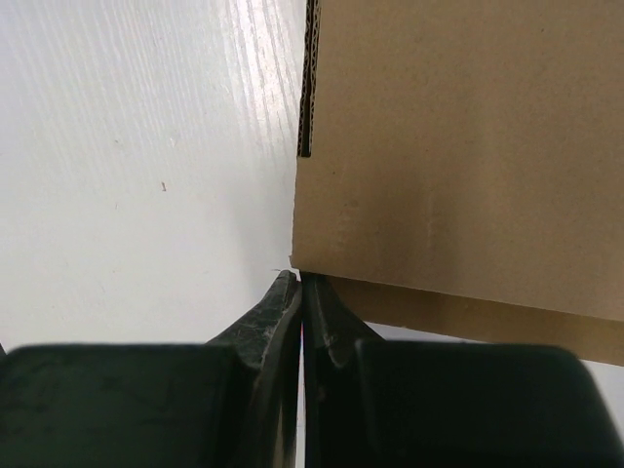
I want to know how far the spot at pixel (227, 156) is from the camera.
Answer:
163 millimetres
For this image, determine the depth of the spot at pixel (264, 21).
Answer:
140 millimetres
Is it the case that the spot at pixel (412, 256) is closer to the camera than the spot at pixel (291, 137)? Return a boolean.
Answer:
True
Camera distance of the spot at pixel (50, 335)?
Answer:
232 millimetres
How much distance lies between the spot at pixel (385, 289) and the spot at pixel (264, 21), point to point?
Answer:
116 millimetres
